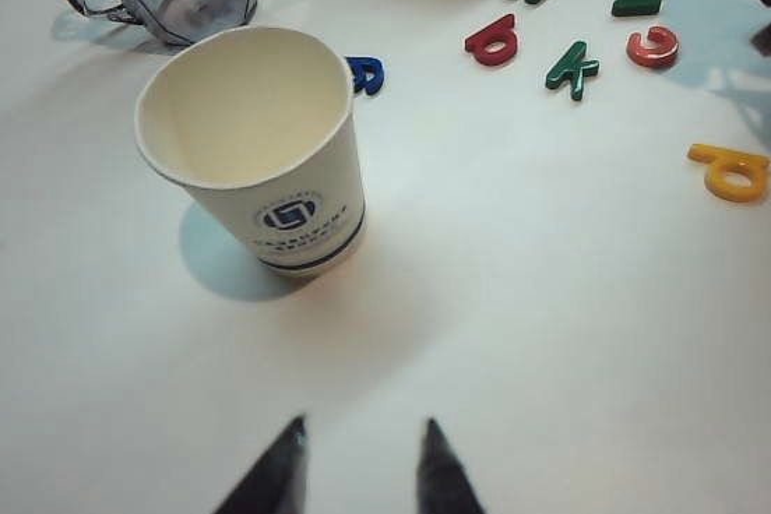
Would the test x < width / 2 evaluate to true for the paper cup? Yes
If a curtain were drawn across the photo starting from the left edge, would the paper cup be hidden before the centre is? Yes
